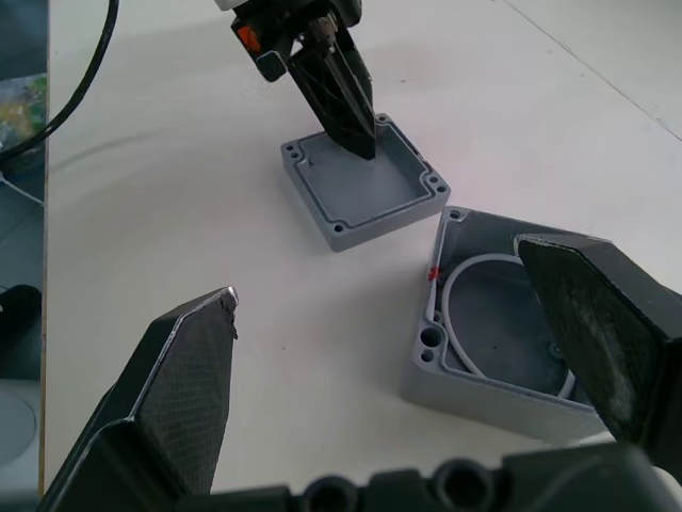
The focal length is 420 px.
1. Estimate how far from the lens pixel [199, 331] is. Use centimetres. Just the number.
8.1
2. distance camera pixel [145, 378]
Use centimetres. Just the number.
6.4
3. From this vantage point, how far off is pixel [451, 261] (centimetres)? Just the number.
20.4
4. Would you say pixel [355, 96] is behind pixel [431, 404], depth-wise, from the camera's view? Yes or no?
yes
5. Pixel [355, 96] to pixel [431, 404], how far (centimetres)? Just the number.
16.3
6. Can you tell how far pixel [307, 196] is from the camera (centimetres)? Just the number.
22.9
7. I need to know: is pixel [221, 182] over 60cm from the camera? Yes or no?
no
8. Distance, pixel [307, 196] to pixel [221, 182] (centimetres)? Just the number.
5.2
